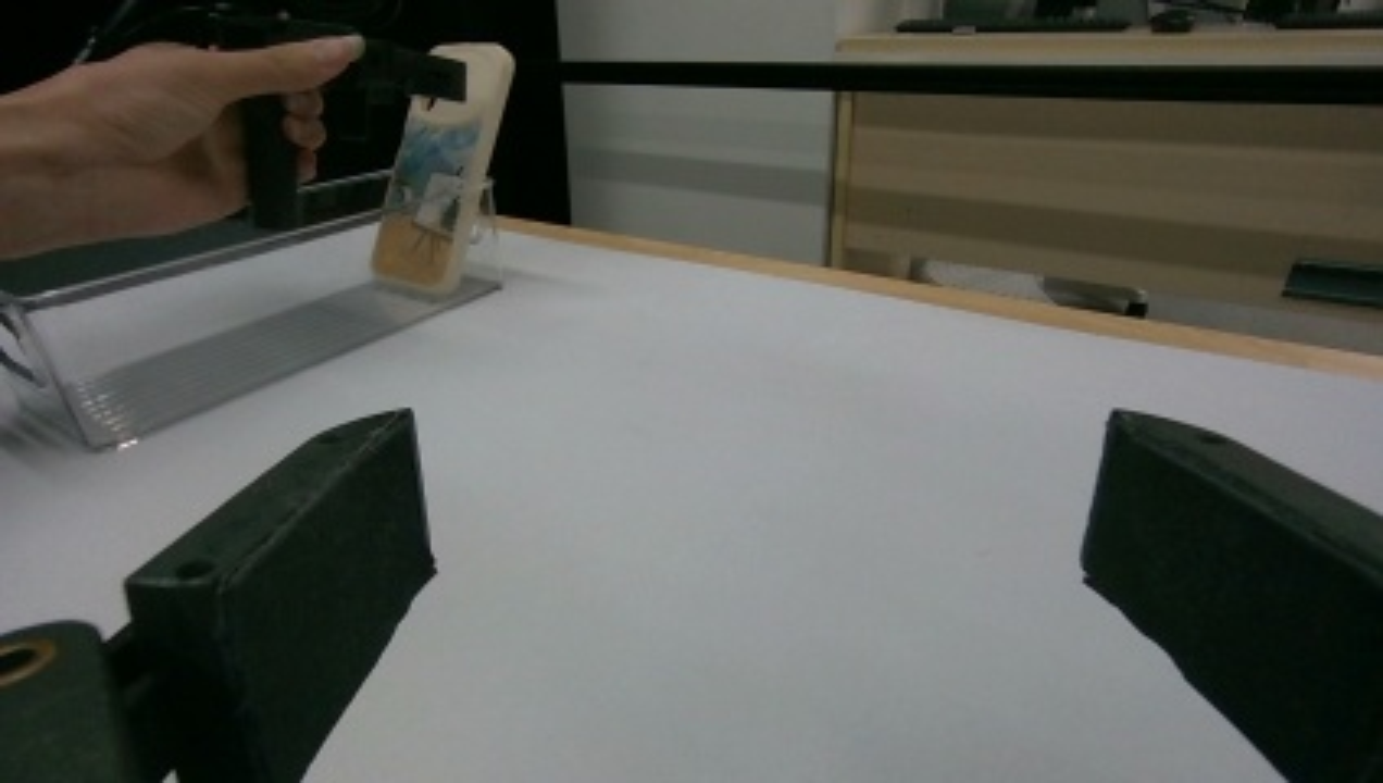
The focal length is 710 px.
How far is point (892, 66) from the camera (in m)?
1.07
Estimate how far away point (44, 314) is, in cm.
29.1
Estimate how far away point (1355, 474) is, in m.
0.27
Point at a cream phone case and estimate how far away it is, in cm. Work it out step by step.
Location: (455, 128)
Edge pixels: (411, 289), (472, 45)
Span in the image = √((472 - 411)² + (289 - 45)²) = 252 px
True span ≈ 16.7 cm
Distance from the camera = focal length × true span / span in the image = 710 × 16.7 / 252 = 47.1 cm
